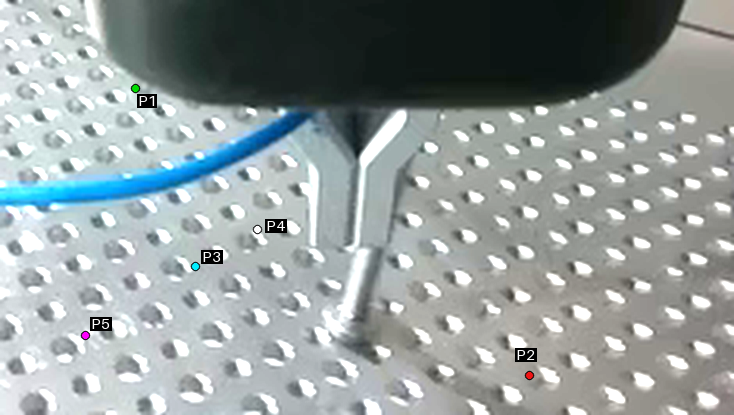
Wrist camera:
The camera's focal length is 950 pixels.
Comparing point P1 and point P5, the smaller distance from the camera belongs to point P5.
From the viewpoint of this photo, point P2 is 307 mm away.
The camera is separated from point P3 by 307 mm.
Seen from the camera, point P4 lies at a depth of 323 mm.
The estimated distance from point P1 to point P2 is 179 mm.
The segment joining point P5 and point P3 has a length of 42 mm.
